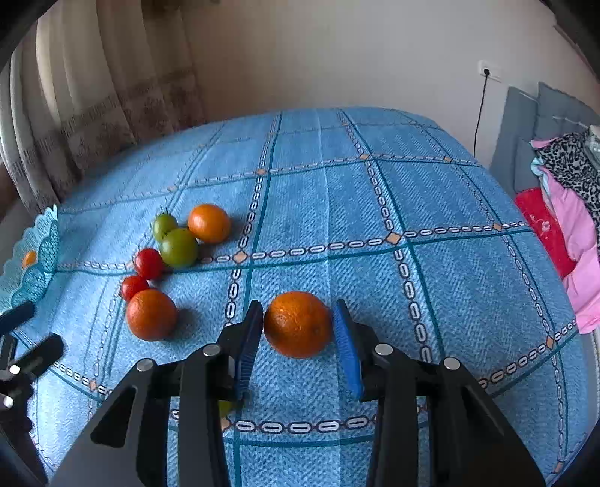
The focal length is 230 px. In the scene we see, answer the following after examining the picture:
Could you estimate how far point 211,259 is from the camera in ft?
0.616

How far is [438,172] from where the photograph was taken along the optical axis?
0.233 m

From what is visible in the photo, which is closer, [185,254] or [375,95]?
[185,254]

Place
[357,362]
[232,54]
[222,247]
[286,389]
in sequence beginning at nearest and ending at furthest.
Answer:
[357,362] → [286,389] → [222,247] → [232,54]

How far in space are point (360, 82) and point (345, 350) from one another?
1.131 m

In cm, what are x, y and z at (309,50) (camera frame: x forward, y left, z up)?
(73.9, -4.9, 86.9)

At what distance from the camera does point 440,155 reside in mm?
259

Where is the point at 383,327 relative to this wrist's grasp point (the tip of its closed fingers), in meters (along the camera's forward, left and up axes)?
(0.005, -0.053, -0.014)

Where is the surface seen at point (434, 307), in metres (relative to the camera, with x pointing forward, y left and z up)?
(0.133, -0.092, -0.040)

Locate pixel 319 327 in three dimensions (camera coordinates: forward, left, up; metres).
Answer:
(0.110, -0.010, -0.040)

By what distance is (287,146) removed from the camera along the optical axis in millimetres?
308

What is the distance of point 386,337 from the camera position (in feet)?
0.420

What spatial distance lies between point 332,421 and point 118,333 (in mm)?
179

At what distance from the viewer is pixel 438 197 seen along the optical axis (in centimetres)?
20.3

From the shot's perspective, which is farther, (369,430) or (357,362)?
(369,430)

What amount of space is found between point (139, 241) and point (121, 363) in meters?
0.137

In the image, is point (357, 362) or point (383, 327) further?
point (383, 327)

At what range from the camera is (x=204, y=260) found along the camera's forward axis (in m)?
0.188

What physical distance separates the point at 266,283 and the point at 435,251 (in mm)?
135

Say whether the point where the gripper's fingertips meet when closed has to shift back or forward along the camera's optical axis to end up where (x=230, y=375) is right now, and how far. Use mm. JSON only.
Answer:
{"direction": "back", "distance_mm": 63}

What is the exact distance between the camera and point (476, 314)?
12.0 cm

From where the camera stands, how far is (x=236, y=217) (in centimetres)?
21.9

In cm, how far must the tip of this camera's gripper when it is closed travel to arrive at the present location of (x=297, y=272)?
4.5

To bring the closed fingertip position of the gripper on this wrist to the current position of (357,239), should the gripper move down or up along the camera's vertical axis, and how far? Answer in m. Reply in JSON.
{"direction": "up", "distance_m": 0.043}

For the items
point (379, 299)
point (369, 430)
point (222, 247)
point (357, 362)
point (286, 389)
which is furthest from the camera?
point (222, 247)

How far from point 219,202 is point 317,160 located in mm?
127

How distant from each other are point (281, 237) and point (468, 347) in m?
0.168
